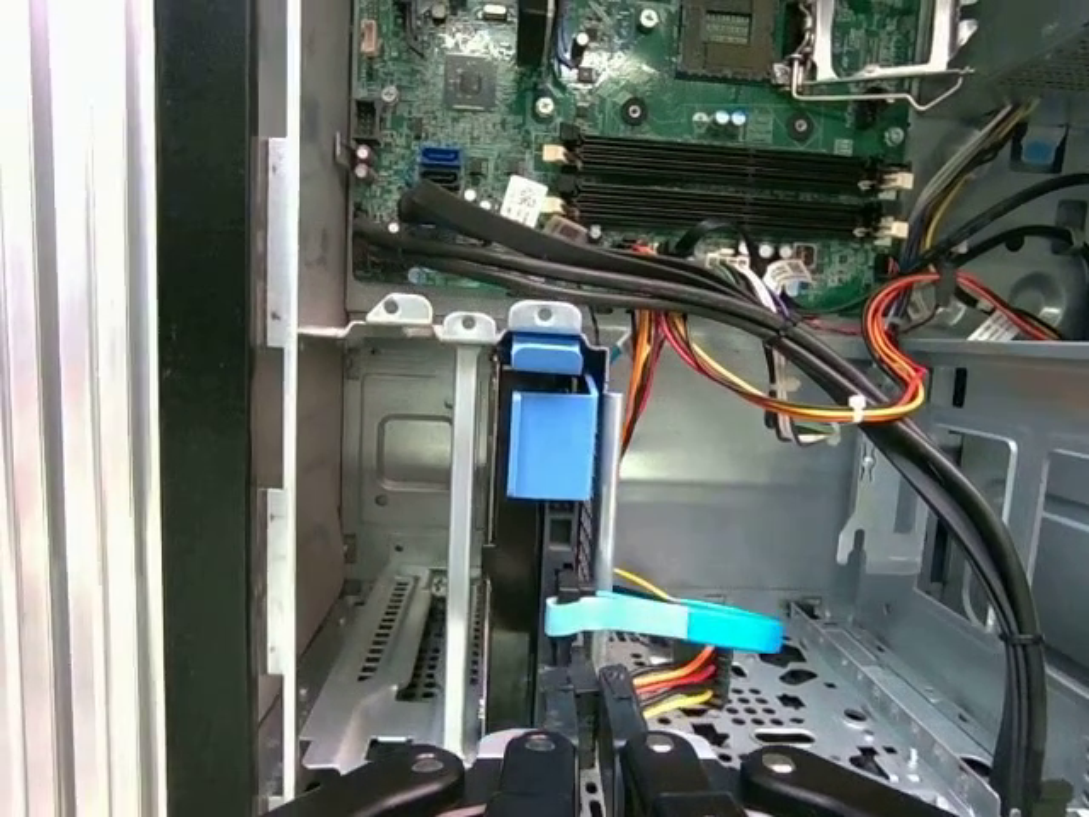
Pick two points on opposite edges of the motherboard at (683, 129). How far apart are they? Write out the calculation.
Actual span ≈ 23.6 cm
Edge pixels: (354, 65), (892, 170)
Span in the image = √((892 − 354)² + (170 − 65)²) = 548 px
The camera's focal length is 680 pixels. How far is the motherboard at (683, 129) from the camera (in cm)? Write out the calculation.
Depth = focal length × actual span ÷ span in the image = 680 × 23.6 ÷ 548 = 29.3 cm
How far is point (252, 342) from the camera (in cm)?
14.2
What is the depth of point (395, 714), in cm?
19.9
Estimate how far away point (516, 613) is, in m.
0.174
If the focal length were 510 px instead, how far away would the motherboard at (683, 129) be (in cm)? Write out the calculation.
Depth = focal length × actual span ÷ span in the image = 510 × 23.6 ÷ 548 = 22.0 cm
